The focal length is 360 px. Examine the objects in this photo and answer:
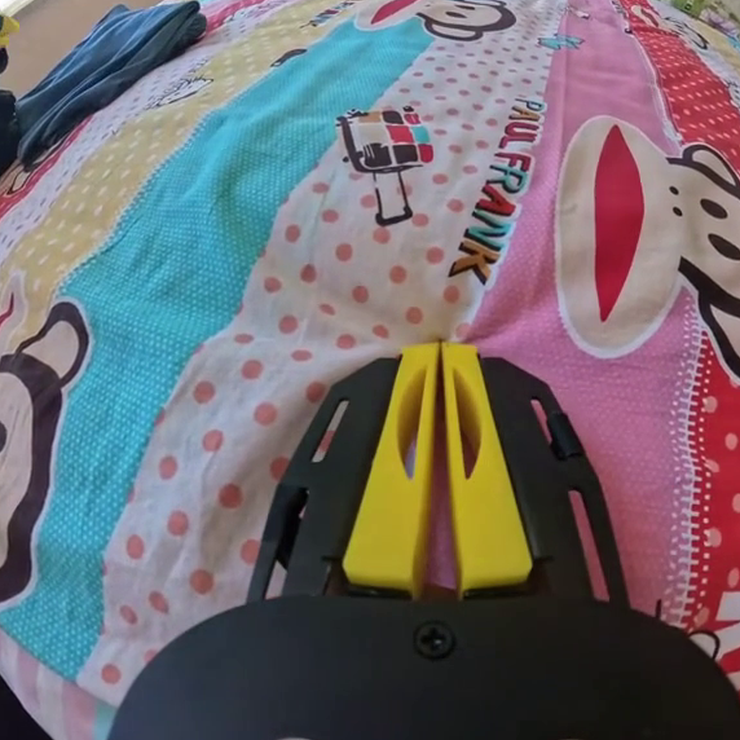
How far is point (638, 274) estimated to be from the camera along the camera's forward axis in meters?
0.132

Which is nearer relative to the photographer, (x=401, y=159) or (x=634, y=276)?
(x=634, y=276)

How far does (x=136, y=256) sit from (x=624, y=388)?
230 millimetres

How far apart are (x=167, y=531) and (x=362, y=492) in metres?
0.075

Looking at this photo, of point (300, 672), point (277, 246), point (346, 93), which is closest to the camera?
point (300, 672)

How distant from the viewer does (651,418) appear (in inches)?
4.16

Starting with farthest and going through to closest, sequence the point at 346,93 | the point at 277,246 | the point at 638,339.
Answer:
1. the point at 346,93
2. the point at 277,246
3. the point at 638,339

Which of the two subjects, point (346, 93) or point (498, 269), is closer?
point (498, 269)

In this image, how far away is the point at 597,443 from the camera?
0.107 metres

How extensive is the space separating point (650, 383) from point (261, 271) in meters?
0.166

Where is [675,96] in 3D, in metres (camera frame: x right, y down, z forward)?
(0.268, -0.257, 0.195)

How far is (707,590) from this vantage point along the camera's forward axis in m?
0.074

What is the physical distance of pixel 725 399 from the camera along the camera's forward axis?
0.101 m

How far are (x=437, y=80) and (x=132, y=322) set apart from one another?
0.817 ft

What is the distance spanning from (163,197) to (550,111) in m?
0.254

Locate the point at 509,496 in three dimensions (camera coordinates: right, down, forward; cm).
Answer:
(2.8, 2.7, 6.9)

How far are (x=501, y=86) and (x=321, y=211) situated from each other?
18.2cm

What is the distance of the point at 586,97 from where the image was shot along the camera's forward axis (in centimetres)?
19.8

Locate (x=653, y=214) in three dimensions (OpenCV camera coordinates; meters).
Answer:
(0.149, -0.085, 0.145)

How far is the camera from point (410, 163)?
176 millimetres

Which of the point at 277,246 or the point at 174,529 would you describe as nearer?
the point at 174,529

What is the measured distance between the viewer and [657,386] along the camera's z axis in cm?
11.0

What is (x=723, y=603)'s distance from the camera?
69 millimetres
